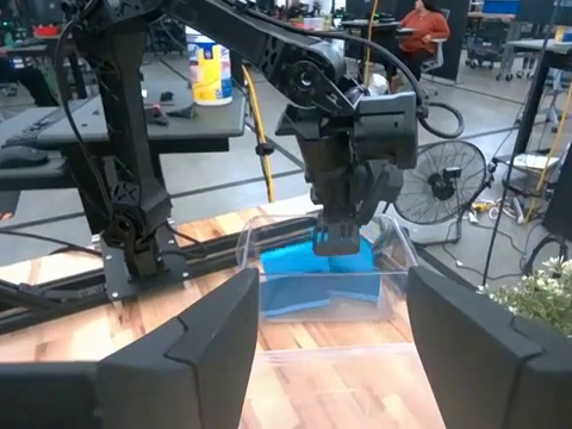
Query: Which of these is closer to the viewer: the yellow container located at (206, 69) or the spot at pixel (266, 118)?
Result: The yellow container located at (206, 69).
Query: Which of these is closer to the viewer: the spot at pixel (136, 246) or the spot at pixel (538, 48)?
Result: The spot at pixel (136, 246).
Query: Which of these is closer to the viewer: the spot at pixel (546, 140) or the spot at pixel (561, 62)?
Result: The spot at pixel (561, 62).
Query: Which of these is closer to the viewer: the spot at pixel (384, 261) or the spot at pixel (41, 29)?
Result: The spot at pixel (384, 261).
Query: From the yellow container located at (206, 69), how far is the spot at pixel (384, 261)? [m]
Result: 0.7m.
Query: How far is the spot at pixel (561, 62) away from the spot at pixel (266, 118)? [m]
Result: 2.9m.
